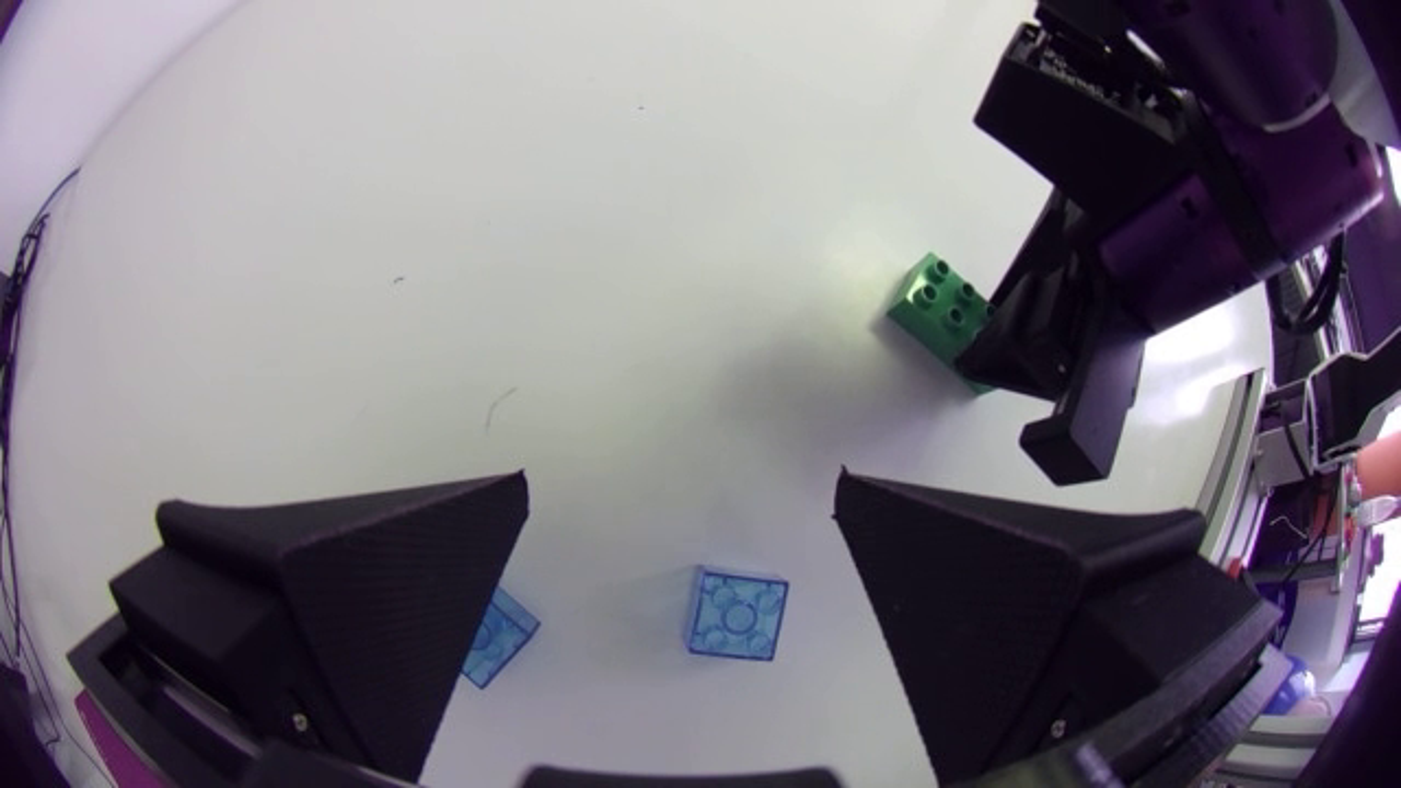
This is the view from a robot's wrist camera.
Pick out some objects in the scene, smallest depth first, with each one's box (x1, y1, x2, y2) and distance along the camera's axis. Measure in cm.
- translucent blue toy brick: [462, 589, 539, 690], 14.5 cm
- translucent blue toy brick: [685, 567, 788, 661], 15.5 cm
- green toy brick: [887, 254, 992, 370], 19.1 cm

